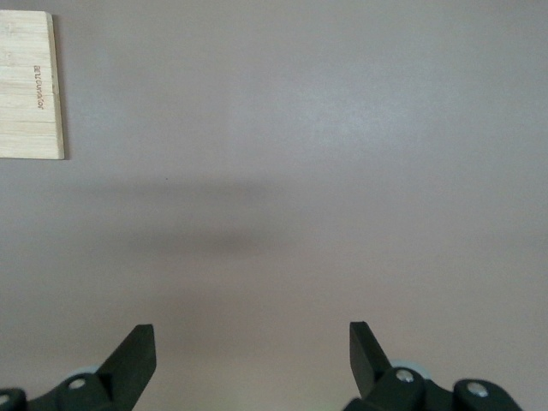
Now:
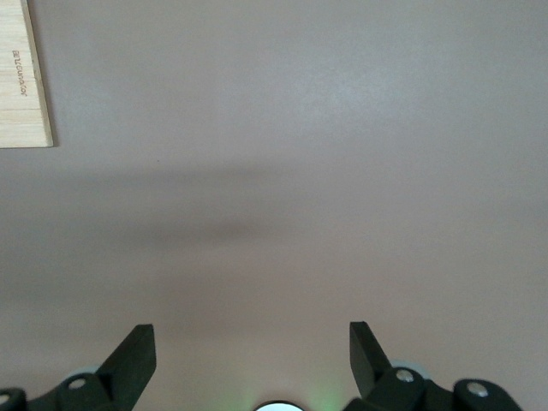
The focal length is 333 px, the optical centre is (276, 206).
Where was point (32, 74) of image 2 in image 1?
[51, 88]
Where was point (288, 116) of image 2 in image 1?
[297, 142]
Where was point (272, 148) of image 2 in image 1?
[281, 172]
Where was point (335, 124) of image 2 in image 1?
[343, 152]
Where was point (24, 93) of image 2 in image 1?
[41, 107]
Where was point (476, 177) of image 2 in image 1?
[480, 211]
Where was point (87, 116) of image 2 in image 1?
[100, 131]
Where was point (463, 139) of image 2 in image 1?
[468, 173]
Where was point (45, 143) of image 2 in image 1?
[57, 155]
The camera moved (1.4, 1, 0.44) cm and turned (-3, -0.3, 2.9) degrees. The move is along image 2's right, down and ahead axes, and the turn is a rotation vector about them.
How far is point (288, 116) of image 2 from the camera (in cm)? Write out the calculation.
In image 1: (297, 142)
Lens distortion: small
With the camera's turn undone = (297, 142) rotated by (3, 0.3, -2.9) degrees = (295, 123)
Shift in x = 295 - 288 = 7 px, too small to triangulate
Depth ≈ 56.0 cm
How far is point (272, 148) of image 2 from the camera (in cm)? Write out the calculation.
In image 1: (281, 172)
Lens distortion: small
With the camera's turn undone = (281, 172) rotated by (3, 0.3, -2.9) degrees = (281, 154)
Shift in x = 281 - 272 = 9 px, too small to triangulate
Depth ≈ 57.3 cm
